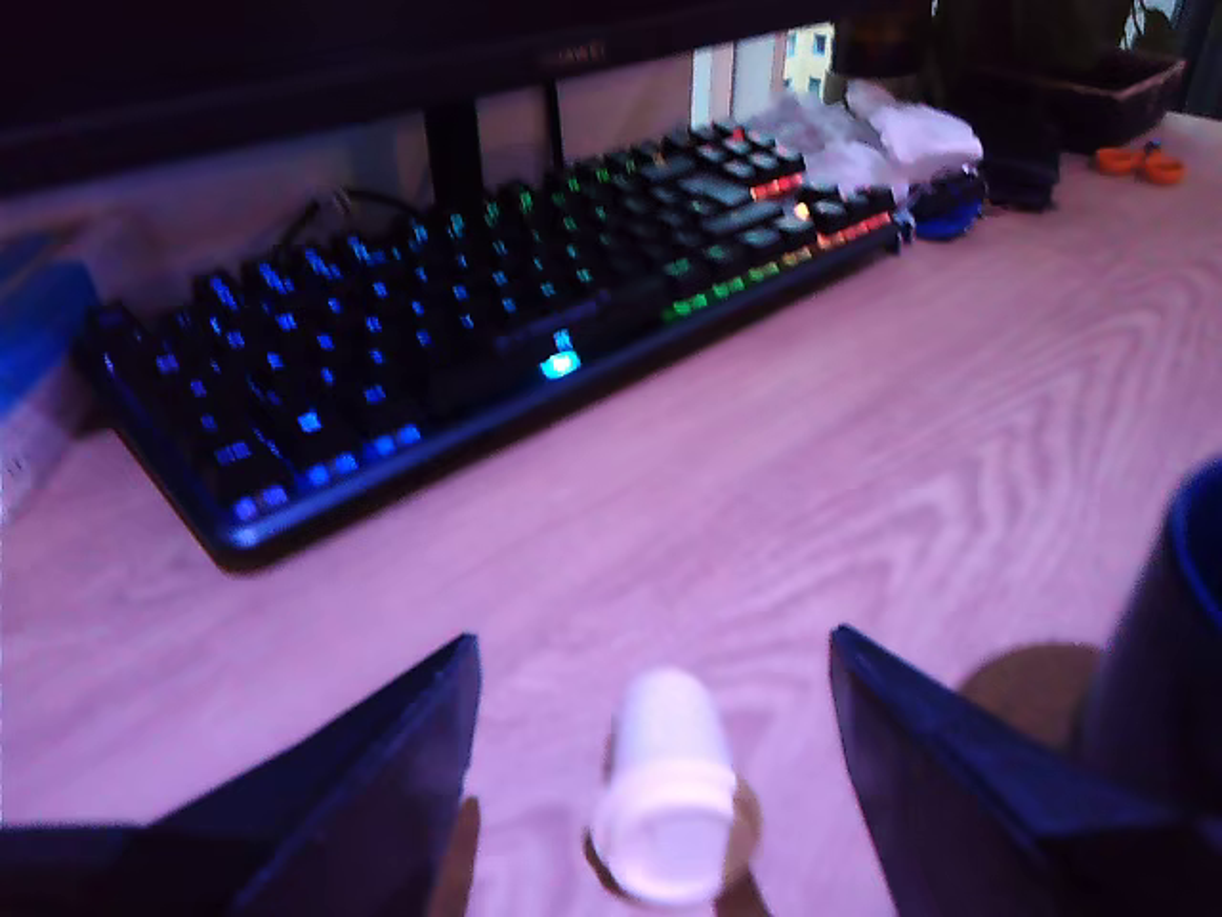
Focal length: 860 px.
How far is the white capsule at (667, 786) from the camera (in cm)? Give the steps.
True size ≈ 2.8 cm
Endpoints: (603, 777), (733, 797)
Size in the image = sqrt((733 - 603)^2 + (797 - 777)^2) = 132 px
Depth = focal length * true size / size in the image = 860 * 2.8 / 132 = 18.2 cm
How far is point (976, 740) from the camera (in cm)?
9.1
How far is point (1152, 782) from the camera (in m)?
0.153
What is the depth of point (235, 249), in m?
0.407
